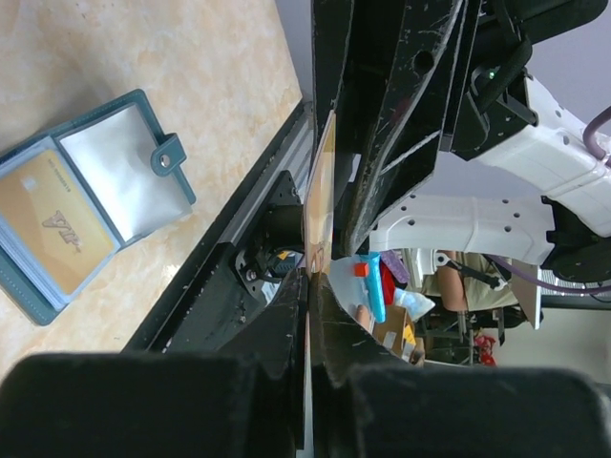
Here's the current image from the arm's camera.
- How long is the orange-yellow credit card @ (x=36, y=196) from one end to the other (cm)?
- 8.5 cm.
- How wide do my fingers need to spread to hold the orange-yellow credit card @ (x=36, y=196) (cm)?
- 5.2 cm.
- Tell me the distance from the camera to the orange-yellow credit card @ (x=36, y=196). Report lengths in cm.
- 26.1 cm.
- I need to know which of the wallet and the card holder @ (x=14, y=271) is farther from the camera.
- The wallet.
